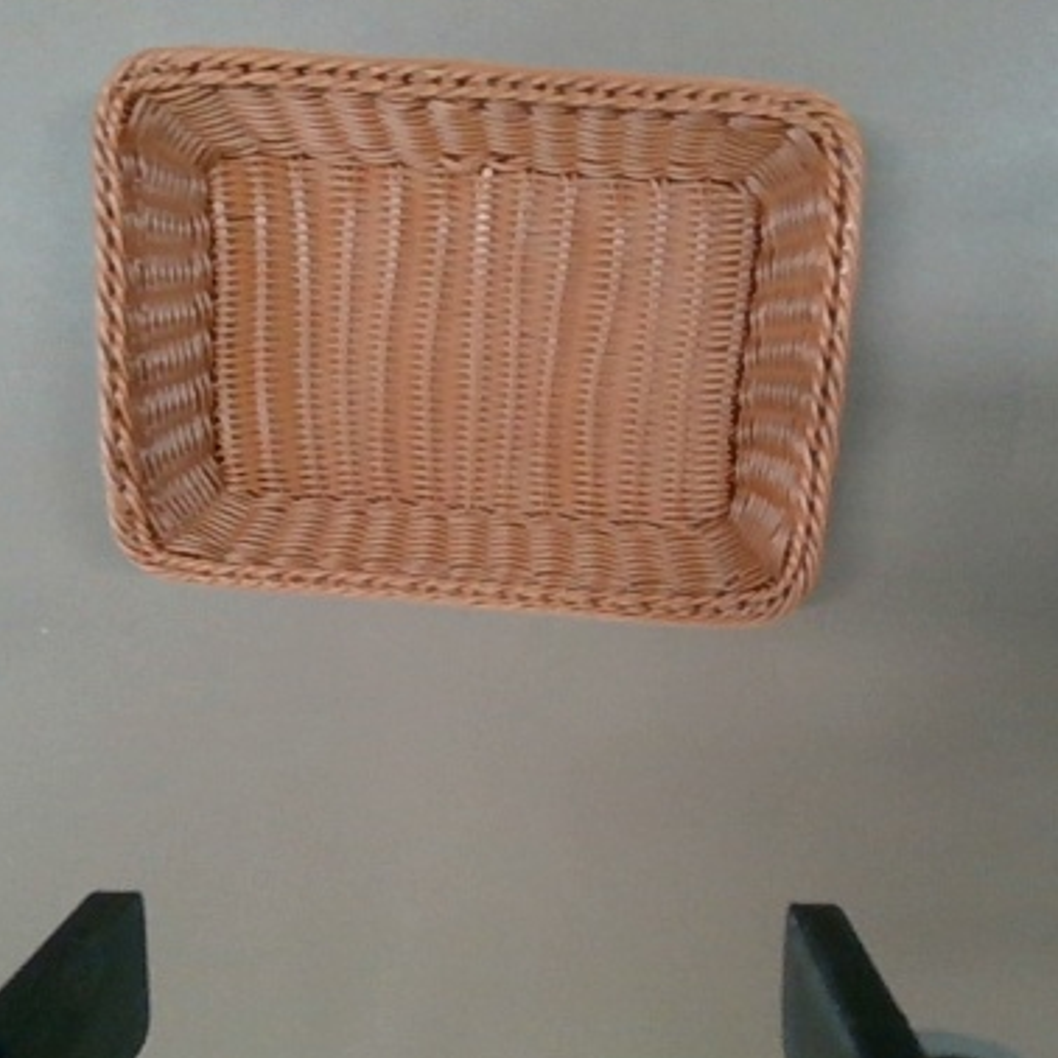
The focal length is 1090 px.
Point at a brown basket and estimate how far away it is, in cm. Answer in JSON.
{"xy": [466, 331], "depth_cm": 55.6}
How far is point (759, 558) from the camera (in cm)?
53.9
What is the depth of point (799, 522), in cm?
51.4
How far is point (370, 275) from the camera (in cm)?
55.0
